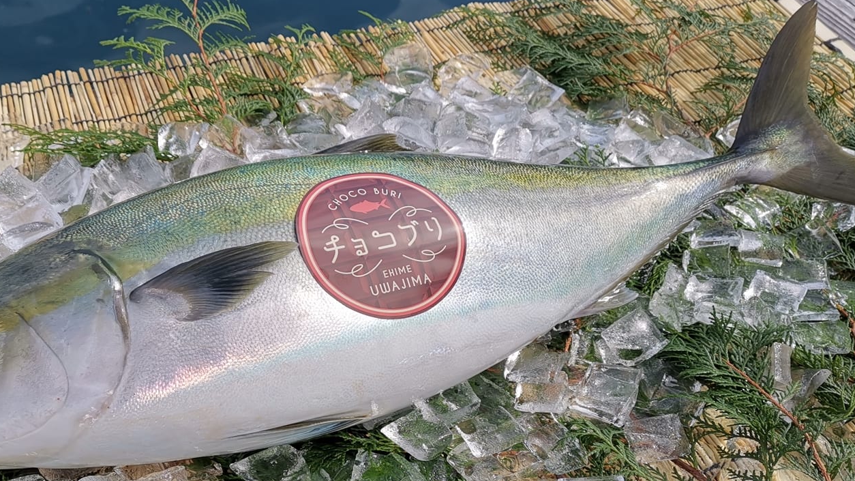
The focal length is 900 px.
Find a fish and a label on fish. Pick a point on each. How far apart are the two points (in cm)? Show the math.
Fish: at (308, 294), depth ≈ 49.1 cm
Label on fish: at (380, 243), depth ≈ 50.5 cm
Offset in the image plane ≈ 4.9 cm
Depth offset = 50.5 - 49.1 = 1.4 cm
Total distance = sqrt(offset in the image plane^2 + depth offset^2) = sqrt(4.9^2 + 1.4^2) = 5.1 cm
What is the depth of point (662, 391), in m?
0.615
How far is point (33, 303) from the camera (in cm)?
46.1
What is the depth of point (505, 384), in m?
0.607
